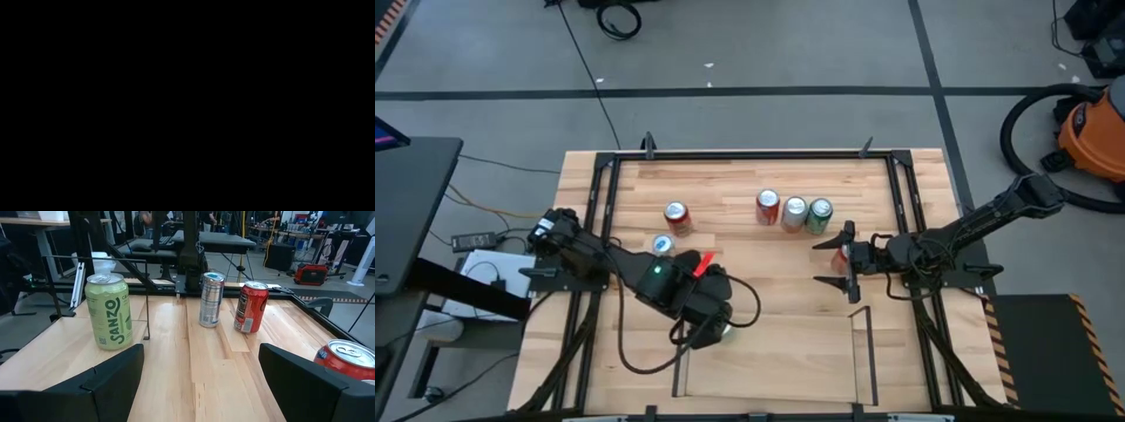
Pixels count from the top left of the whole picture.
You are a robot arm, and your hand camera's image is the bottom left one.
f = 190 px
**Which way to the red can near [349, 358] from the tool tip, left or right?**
I'd say right.

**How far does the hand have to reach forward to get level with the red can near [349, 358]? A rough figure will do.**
10 cm along the approach axis.

